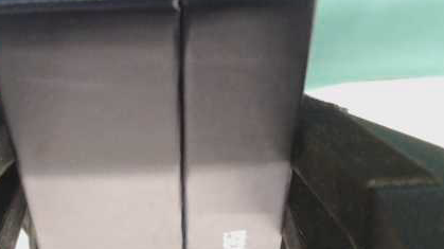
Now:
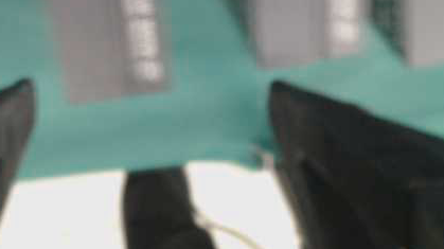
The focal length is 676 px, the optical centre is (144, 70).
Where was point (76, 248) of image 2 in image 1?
out of view
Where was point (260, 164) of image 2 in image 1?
hidden
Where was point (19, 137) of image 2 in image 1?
on the gripper
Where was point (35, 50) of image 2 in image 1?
out of view
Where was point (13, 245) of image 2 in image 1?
out of view
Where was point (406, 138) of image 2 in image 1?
on the gripper
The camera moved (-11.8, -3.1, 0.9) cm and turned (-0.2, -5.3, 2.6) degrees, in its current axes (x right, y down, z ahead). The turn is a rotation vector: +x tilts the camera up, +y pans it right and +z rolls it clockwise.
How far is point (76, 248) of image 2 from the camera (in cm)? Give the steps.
Match in image 1: out of view, so can't triangulate
Depth ≈ 140.4 cm
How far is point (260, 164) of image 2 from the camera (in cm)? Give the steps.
Match in image 1: hidden, so can't triangulate
Depth ≈ 46.8 cm
